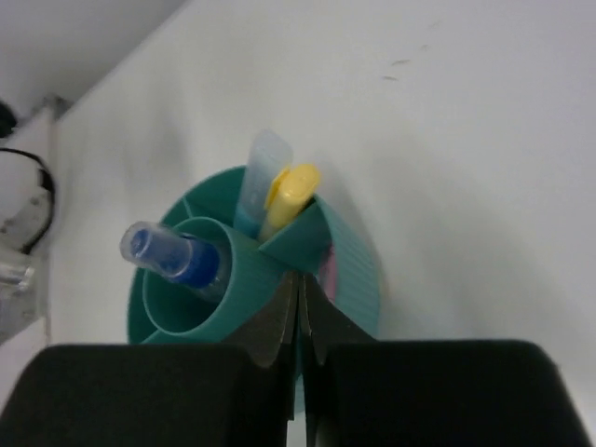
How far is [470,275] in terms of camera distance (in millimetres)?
233

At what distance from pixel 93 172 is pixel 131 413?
21.80 inches

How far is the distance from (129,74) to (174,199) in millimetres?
280

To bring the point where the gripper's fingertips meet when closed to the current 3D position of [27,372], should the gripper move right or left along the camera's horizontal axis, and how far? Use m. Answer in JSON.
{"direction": "left", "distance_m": 0.023}

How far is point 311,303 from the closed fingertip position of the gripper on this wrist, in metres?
0.04

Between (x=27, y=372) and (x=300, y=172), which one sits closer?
(x=27, y=372)

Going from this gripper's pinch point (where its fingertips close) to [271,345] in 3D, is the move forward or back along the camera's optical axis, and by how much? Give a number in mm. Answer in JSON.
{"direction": "back", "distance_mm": 71}

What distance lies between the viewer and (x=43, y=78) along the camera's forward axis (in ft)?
2.11

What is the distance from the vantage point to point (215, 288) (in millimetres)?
177

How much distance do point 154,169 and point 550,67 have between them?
0.40 m

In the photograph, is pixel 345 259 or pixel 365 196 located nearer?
pixel 345 259

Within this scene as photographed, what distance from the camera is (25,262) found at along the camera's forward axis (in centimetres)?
46.7

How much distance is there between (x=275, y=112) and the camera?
1.212 ft

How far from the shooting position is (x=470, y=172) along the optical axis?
255 mm

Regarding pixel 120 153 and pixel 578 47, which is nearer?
pixel 578 47

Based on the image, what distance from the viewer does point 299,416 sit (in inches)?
4.08

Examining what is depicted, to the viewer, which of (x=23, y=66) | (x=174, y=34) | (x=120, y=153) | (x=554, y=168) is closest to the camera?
(x=554, y=168)

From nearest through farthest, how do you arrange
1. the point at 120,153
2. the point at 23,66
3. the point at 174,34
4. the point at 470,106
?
the point at 470,106
the point at 120,153
the point at 174,34
the point at 23,66

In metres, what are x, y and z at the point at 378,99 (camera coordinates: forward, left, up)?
(0.314, -0.063, 0.111)

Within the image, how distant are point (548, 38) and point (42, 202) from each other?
61.3 centimetres

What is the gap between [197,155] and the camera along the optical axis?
1.327 ft

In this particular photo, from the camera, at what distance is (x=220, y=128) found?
15.81 inches

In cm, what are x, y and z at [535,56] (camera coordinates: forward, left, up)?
(26.1, -16.6, 12.4)

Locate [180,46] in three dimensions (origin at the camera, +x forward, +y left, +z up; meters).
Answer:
(0.506, 0.174, 0.253)

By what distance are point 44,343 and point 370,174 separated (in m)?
0.41

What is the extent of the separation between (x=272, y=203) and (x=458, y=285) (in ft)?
0.44

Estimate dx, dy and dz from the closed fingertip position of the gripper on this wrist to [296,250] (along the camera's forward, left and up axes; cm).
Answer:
(5.5, 0.2, 0.9)
